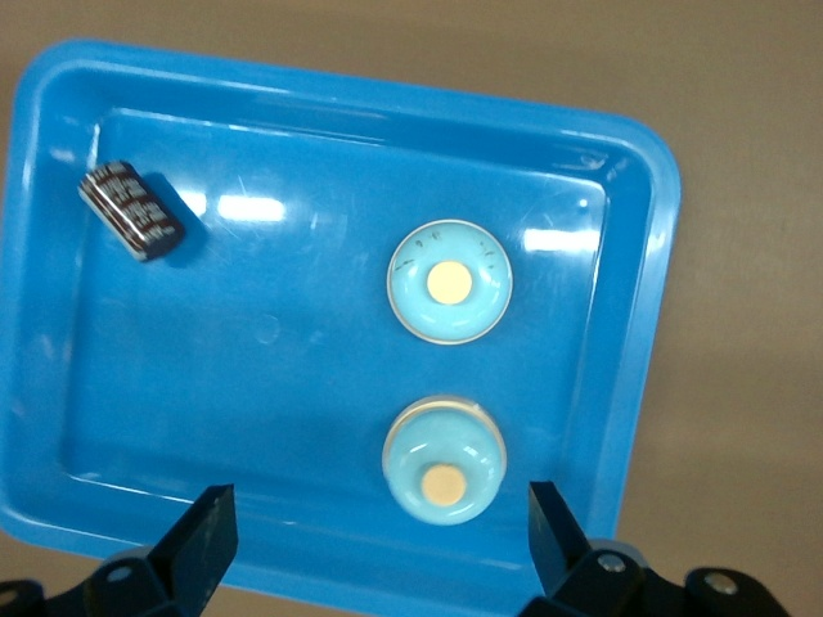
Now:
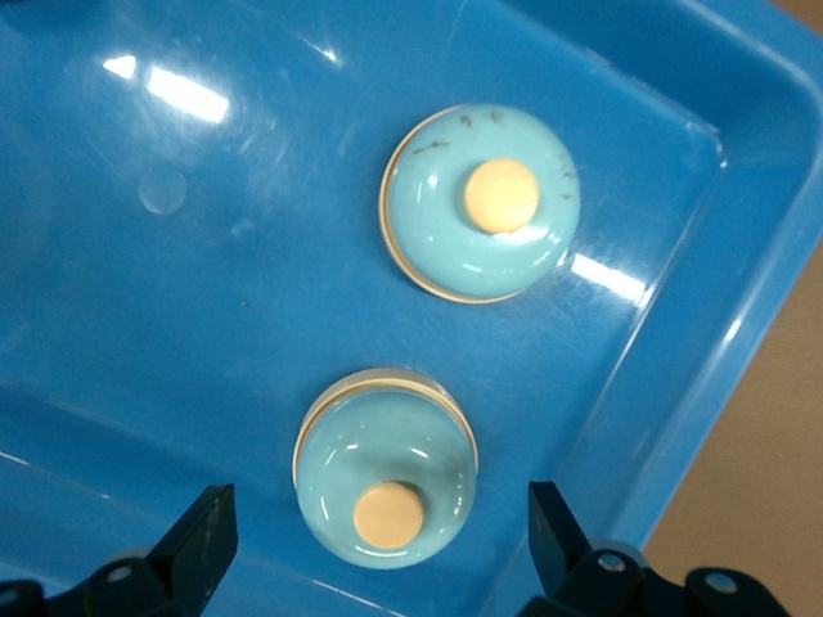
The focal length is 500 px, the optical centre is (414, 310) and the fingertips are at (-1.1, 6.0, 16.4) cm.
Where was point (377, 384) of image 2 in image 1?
[422, 409]
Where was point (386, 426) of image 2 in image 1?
[430, 432]
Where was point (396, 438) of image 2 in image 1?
[437, 438]
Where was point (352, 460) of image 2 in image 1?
[415, 458]
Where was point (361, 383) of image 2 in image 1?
[413, 410]
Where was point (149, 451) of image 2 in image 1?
[300, 487]
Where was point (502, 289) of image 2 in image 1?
[481, 327]
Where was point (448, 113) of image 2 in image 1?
[411, 237]
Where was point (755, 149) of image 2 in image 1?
[620, 187]
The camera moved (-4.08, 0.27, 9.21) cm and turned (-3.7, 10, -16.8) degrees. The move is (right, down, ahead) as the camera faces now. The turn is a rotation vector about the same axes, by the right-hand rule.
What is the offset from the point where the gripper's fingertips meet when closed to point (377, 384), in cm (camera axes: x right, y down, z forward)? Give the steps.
Match in image 1: (422, 409)
Lens distortion: small
Without the rotation = (422, 409) rotated by (3.7, -10, 16.8) degrees = (311, 363)
Parallax in x = 311 − 377 = -66 px
Pixels from centre = 311 − 414 = -103 px
Depth = (focal length × move right − pixels from centre × move ahead) ÷ parallax = (500 × (-4.08) − (-103) × 9.21) ÷ (-66) = (-2040 − (-948.63)) ÷ (-66) = -1091.37 ÷ (-66) = 16.5 cm
Right of the camera = (x − centre x) × depth ÷ focal length = (377 − 414) × 16.5 ÷ 500 = -1.2 cm
Down from the camera = (y − centre y) × depth ÷ focal length = (384 − 310) × 16.5 ÷ 500 = 2.4 cm
From the fingertips = (right, down, depth) − fingertips = (-1.2, 2.4, 16.5) − (-1.1, 6.0, 16.4) = (-0.1, -3.6, 0.1) cm
Is that point where the fingertips would close? no
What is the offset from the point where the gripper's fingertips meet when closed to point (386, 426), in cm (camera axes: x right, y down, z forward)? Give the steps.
Match in image 1: (430, 432)
Lens distortion: small
Without the rotation = (430, 432) rotated by (3.7, -10, 16.8) degrees = (312, 387)
Parallax in x = 312 − 386 = -74 px
Pixels from centre = 312 − 414 = -102 px
Depth = (focal length × move right − pixels from centre × move ahead) ÷ parallax = (500 × (-4.08) − (-102) × 9.21) ÷ (-74) = (-2040 − (-939.42)) ÷ (-74) = -1100.58 ÷ (-74) = 14.9 cm
Right of the camera = (x − centre x) × depth ÷ focal length = (386 − 414) × 14.9 ÷ 500 = -0.8 cm
Down from the camera = (y − centre y) × depth ÷ focal length = (426 − 310) × 14.9 ÷ 500 = 3.5 cm
From the fingertips = (right, down, depth) − fingertips = (-0.8, 3.5, 14.9) − (-1.1, 6.0, 16.4) = (0.3, -2.5, -1.5) cm
Is that point where the fingertips would close? no
